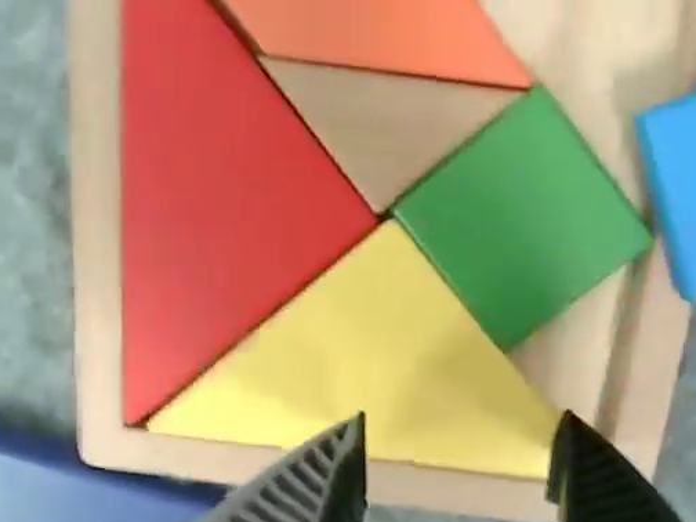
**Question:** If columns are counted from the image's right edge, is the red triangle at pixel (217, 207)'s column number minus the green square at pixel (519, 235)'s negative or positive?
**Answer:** Positive

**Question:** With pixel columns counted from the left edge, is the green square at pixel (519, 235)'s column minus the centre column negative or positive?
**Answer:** Positive

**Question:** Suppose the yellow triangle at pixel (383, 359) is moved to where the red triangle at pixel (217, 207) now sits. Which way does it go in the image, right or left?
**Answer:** Left

